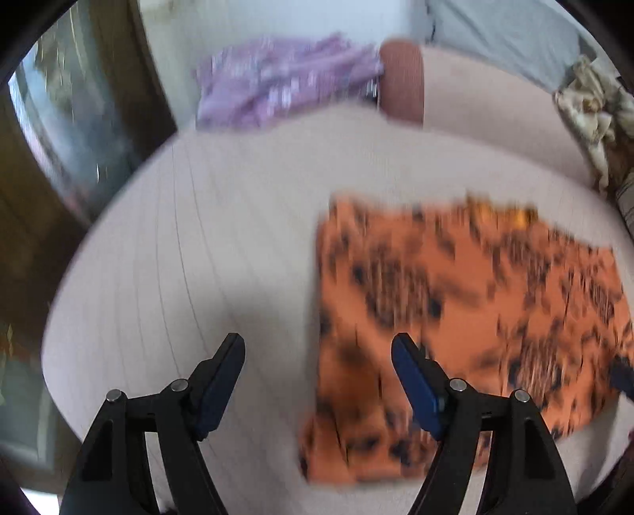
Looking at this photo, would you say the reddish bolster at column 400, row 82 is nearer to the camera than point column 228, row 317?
no
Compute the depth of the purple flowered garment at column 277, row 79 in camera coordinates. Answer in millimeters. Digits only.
416
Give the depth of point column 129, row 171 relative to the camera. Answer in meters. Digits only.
0.660
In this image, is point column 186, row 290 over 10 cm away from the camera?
yes
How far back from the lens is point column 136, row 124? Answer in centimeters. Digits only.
60.9
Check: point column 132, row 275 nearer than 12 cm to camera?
no
